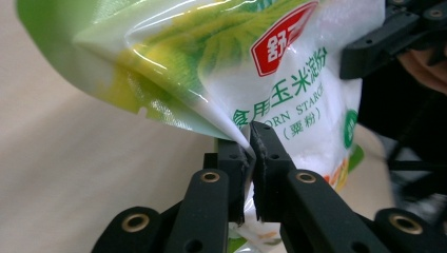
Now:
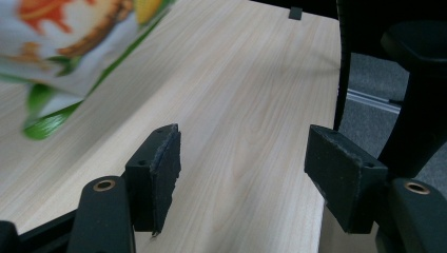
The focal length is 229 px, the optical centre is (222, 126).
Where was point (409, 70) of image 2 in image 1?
out of view
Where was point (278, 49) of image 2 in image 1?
hidden
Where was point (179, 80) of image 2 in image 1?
out of view
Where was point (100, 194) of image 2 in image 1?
on the gripper
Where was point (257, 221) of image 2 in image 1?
out of view
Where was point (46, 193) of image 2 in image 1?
out of view
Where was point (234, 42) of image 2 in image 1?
hidden
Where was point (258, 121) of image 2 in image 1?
out of view
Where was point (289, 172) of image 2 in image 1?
out of view
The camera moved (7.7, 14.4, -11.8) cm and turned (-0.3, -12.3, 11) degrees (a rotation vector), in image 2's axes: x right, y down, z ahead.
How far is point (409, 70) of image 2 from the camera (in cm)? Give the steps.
Same point in image 1: out of view, so can't triangulate
Depth ≈ 24.0 cm
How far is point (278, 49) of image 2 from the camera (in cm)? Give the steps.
Same point in image 1: hidden, so can't triangulate
Depth ≈ 31.6 cm
